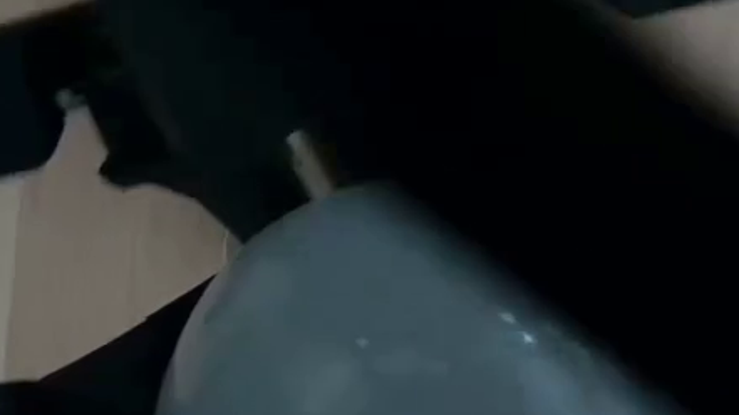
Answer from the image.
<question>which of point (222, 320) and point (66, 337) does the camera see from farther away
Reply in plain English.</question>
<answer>Of point (222, 320) and point (66, 337), the one farther from the camera is point (66, 337).</answer>
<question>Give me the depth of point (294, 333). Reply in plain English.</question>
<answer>From the viewpoint of this photo, point (294, 333) is 6.2 cm away.</answer>
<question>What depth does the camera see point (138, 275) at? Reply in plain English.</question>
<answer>Relative to the camera, point (138, 275) sits at a depth of 19.2 cm.</answer>
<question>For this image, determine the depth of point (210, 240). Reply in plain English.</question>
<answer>Along the camera's viewing axis, point (210, 240) is 19.1 cm out.</answer>
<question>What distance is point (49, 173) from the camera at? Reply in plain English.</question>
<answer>Along the camera's viewing axis, point (49, 173) is 18.6 cm out.</answer>
